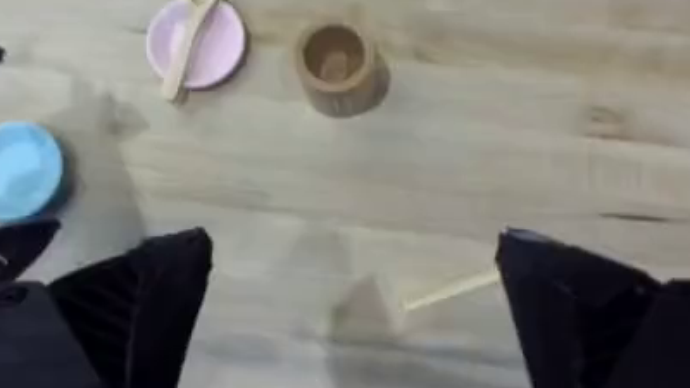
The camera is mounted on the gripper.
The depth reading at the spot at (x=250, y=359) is 18.3 inches.
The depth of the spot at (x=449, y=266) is 18.4 inches.
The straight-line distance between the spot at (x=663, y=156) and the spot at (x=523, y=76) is 4.7 inches.
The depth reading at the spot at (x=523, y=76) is 19.3 inches.
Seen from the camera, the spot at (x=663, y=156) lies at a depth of 18.5 inches.
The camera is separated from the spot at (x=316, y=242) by 18.8 inches.
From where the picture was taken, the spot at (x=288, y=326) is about 18.4 inches away.
